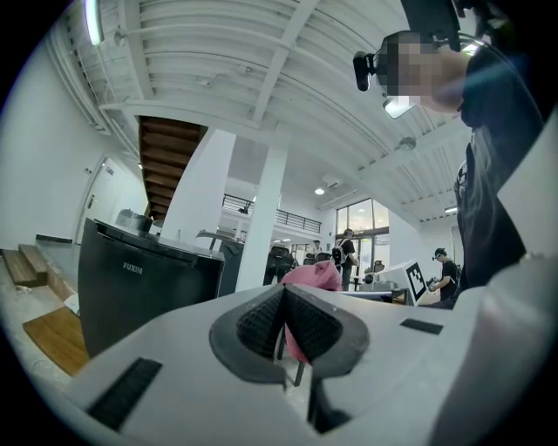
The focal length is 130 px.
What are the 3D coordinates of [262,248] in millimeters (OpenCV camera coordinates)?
(-183, 270, 1199)

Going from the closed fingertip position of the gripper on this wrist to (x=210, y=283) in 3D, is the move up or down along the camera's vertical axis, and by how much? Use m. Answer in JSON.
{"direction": "down", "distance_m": 0.101}

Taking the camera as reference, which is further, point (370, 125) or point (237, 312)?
point (370, 125)

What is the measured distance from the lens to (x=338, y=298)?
0.262 ft

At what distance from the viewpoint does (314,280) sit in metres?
0.154

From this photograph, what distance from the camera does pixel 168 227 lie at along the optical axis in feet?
3.619

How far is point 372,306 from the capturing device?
6.4 centimetres

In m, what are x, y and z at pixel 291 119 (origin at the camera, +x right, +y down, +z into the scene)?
(0.120, -1.330, 1.506)

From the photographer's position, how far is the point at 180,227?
53.45 inches

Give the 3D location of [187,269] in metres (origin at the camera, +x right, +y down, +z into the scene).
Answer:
(-0.219, 0.116, 0.257)

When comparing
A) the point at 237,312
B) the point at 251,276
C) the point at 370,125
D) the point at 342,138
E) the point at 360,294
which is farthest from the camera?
the point at 342,138

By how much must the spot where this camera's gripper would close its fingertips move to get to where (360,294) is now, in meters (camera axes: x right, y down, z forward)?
(0.096, 0.047, 0.037)

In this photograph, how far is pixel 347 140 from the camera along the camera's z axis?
5.367ft

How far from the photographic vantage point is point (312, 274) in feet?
0.523

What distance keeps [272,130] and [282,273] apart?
7.455 feet

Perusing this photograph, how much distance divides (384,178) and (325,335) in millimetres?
2972

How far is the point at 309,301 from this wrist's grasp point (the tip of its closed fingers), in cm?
3.2

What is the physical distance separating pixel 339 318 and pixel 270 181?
1.383 meters

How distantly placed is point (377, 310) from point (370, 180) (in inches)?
109.79

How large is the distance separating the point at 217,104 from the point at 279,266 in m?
2.630

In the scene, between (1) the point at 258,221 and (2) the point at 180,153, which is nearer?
(1) the point at 258,221

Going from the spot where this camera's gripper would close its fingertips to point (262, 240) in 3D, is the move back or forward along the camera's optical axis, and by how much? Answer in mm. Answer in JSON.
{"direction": "forward", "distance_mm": 1101}

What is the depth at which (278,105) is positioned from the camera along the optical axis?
1.330 meters

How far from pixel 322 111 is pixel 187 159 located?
2193 millimetres

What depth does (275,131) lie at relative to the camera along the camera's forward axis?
1.530 metres

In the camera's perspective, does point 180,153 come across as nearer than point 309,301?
No

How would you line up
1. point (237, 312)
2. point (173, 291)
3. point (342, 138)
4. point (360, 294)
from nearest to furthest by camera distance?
point (237, 312) → point (360, 294) → point (173, 291) → point (342, 138)
